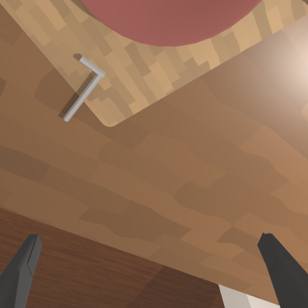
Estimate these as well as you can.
Q: how much further is the spot at (132, 300) than the hex key @ (88, 89) from the cam
I need it in centimeters. Leave out the unit.
A: 175.4
Q: Estimate depth: the spot at (167, 94). I need it in centimeters. Leave out the unit.
A: 32.3
Q: In terms of depth, which comes first from the camera: the spot at (31, 22) or the spot at (152, 105)?
A: spot at (31, 22)
Q: distance from camera to the spot at (299, 49), in centimeters? Leave out the unit.
A: 30.6
Q: what is distance of the spot at (30, 75) to the camera
I need it in centimeters. Leave out the unit.
A: 29.4
Q: Could you work out the distance between the hex key @ (88, 89) and the spot at (132, 300), in centimeters? Leave out the unit.
A: 211.9
Q: Checking: how far is the spot at (120, 148) from my camera right now, in centimeters? Leave out the unit.
A: 36.7
Q: What is the Euclidean distance between the spot at (120, 148) and the spot at (299, 49), in centimeters? Leave out the unit.
A: 23.9
